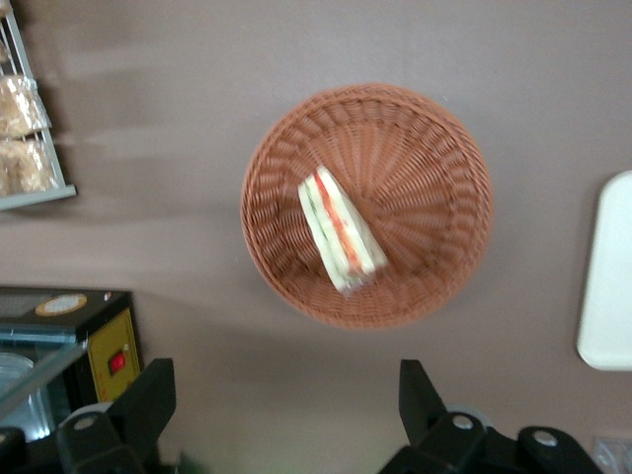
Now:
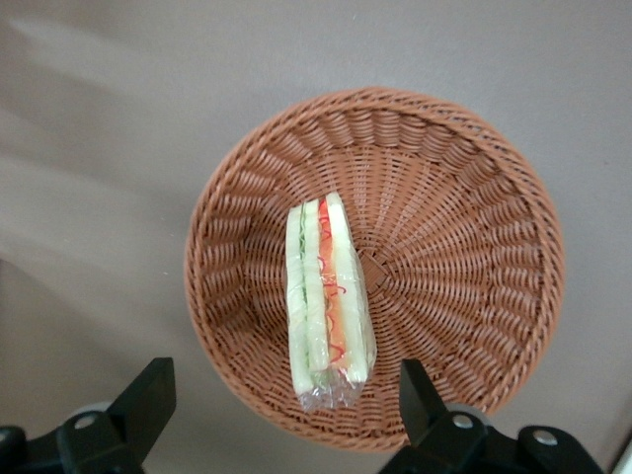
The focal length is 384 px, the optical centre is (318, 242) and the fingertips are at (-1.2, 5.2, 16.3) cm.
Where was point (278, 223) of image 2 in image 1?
[295, 200]
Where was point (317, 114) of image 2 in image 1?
[292, 123]
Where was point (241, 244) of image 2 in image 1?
[277, 222]
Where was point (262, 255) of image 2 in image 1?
[292, 224]
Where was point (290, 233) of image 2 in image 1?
[303, 202]
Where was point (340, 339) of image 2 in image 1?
[352, 251]
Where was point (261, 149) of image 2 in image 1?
[265, 157]
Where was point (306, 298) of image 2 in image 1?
[325, 236]
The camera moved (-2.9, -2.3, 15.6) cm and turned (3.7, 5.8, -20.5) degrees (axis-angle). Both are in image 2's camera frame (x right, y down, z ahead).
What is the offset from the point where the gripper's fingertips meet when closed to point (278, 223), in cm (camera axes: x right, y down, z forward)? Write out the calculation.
In image 1: (295, 200)
Lens distortion: small, but the point shifts too little to triangulate reliably
Depth by eye ≈ 33.9 cm
Right of the camera = (x - centre x) × depth / focal length = (278 - 318) × 33.9 / 384 = -3.5 cm
Down from the camera = (y - centre y) × depth / focal length = (223 - 242) × 33.9 / 384 = -1.7 cm
From the fingertips = (right, down, depth) - fingertips = (-3.5, -1.7, 33.9) - (-1.2, 5.2, 16.3) = (-2.3, -6.9, 17.6) cm
Would the fingertips close on that exact spot? no
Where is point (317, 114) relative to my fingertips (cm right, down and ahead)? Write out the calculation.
In image 1: (292, 123)
Lens distortion: small
With the camera's turn undone = (292, 123) rotated by (-3.7, -5.8, 20.5) degrees = (293, 140)
Disparity in y = 140 - 114 = 26 px
Pixels from centre = 140 - 242 = -102 px
Depth = (focal length × move down - pixels from centre × move ahead) / disparity = (384 × (-2.3) - (-102) × 15.6) / 26 = (-883.2 - (-1591.2)) / 26 = 708 / 26 = 27.2 cm
Right of the camera = (x - centre x) × depth / focal length = (317 - 318) × 27.2 / 384 = -0.1 cm
Down from the camera = (y - centre y) × depth / focal length = (114 - 242) × 27.2 / 384 = -9.1 cm
From the fingertips = (right, down, depth) - fingertips = (-0.1, -9.1, 27.2) - (-1.2, 5.2, 16.3) = (1.1, -14.3, 10.9) cm
Would the fingertips close on that exact spot? no
